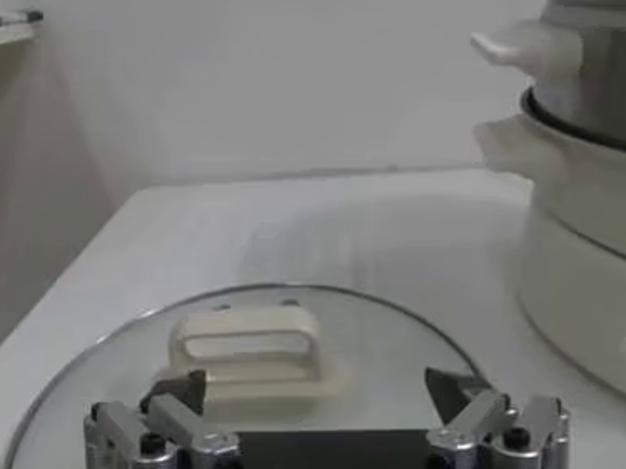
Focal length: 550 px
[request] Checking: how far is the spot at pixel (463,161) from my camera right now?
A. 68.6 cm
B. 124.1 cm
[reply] A
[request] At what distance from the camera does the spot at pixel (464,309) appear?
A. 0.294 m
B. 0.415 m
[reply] B
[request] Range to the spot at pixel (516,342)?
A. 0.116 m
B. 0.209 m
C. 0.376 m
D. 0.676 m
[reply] C
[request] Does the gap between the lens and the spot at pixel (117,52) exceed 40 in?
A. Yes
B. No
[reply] B
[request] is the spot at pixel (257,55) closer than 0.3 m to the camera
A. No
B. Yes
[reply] A
